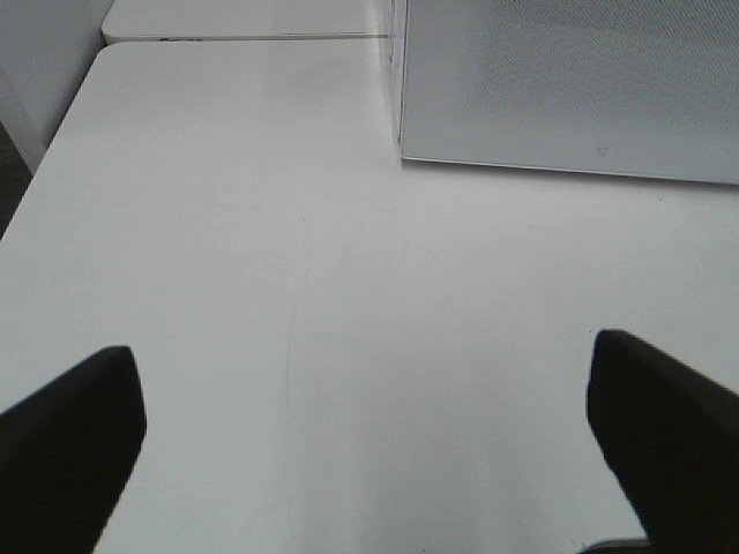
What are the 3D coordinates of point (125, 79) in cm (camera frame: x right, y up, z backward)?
(-27.6, 19.7, -65.6)

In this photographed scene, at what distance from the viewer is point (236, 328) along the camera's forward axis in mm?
433

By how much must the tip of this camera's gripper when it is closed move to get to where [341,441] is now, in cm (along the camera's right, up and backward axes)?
(-1.7, -9.3, -25.4)

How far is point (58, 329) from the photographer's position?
0.433 m

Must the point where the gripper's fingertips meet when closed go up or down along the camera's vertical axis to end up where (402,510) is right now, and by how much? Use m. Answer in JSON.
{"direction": "down", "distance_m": 0.125}

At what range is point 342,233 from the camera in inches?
19.53

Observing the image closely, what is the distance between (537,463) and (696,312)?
184 millimetres

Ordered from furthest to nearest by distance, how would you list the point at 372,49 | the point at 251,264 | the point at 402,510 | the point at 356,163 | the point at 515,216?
the point at 372,49 → the point at 356,163 → the point at 515,216 → the point at 251,264 → the point at 402,510

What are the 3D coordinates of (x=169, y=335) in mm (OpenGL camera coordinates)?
(-149, -63, -429)

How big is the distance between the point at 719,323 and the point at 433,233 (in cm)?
22.7

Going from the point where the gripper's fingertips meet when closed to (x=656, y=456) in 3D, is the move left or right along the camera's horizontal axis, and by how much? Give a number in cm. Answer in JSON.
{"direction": "right", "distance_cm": 5.0}

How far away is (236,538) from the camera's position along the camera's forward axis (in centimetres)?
33.7

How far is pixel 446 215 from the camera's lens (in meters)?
0.509

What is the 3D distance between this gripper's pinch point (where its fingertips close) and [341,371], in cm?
29.4

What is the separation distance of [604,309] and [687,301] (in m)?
0.066

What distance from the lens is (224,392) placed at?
0.398m

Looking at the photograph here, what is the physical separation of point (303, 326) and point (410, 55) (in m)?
0.230

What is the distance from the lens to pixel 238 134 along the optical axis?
1.932 feet

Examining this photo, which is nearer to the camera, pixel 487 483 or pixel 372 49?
pixel 487 483

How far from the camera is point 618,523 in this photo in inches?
13.44

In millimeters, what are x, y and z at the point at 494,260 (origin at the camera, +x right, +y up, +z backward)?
(106, -7, -475)

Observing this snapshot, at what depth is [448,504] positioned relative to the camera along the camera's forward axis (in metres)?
0.349

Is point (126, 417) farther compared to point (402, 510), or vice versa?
point (402, 510)

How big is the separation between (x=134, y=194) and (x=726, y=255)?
1.702 feet

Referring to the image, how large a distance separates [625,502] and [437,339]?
15.5cm

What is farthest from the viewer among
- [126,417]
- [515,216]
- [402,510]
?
[515,216]
